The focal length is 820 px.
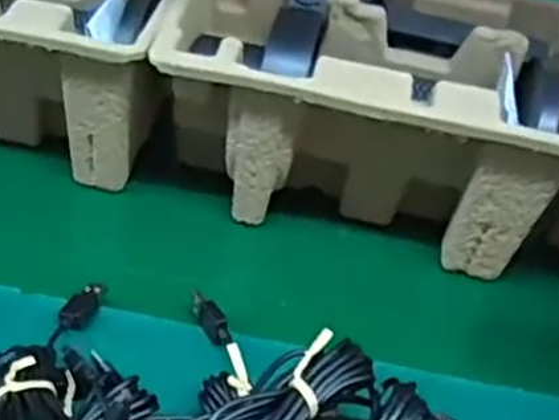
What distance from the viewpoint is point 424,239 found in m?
0.512

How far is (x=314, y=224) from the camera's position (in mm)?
503

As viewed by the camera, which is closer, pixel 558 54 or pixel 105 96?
pixel 105 96

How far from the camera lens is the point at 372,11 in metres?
0.493

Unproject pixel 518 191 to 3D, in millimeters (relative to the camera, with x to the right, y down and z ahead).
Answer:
(120, -8, 443)

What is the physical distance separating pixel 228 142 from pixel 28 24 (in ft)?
0.408

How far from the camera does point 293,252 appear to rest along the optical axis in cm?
49.8

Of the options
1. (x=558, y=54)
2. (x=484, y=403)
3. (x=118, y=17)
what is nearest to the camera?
(x=484, y=403)

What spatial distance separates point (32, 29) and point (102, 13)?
2.11 inches

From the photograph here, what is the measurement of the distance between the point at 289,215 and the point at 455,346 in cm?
12.3

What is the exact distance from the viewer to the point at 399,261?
498 millimetres

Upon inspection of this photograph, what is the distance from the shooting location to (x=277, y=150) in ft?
1.493

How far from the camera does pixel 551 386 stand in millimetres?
481

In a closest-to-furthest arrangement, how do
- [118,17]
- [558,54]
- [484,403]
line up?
[484,403] → [118,17] → [558,54]

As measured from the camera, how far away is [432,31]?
0.513m

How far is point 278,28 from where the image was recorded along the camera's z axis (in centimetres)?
47.3

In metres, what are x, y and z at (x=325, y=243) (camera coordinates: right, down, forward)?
(0.026, 0.020, 0.499)

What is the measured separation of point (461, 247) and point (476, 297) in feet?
0.113

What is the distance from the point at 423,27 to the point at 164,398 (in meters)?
0.270

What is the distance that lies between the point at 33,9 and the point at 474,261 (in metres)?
0.281

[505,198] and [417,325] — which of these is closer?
[505,198]

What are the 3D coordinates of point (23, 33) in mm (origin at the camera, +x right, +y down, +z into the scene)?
(-133, -92, 421)

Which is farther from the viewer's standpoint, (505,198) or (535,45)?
(535,45)
